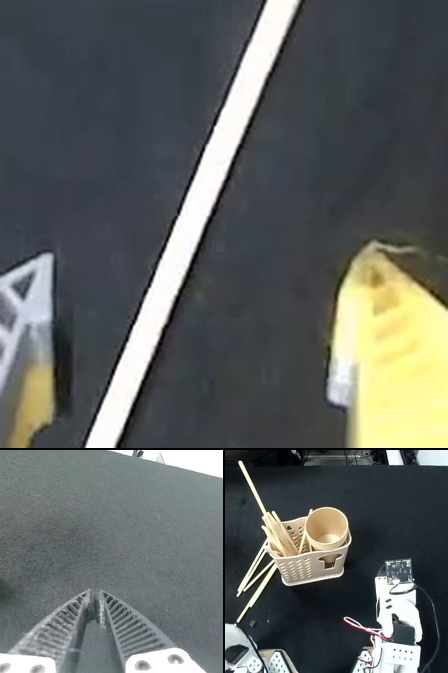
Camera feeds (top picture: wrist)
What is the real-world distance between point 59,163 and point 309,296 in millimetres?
57

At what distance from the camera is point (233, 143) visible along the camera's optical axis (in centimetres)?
21.0

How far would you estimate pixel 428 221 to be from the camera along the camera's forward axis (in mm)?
208

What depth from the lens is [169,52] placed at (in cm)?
21.1

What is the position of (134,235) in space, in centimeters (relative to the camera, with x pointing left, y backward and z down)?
(1.8, -20.9, 0.2)

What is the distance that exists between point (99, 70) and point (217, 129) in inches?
1.09

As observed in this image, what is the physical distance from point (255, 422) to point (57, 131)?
7.1cm

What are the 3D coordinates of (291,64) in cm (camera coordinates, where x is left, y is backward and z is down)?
(-1.4, -21.0, -3.3)

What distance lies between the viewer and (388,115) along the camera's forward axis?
8.24 inches

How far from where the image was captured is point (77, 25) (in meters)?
0.212

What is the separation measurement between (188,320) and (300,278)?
24 mm

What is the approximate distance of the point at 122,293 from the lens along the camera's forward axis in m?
0.209

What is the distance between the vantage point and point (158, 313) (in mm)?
208

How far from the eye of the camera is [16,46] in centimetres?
21.1

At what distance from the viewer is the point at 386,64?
0.689 feet

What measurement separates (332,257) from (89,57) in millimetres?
65

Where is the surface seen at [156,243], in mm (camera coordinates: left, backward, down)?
(14, -209, 4)
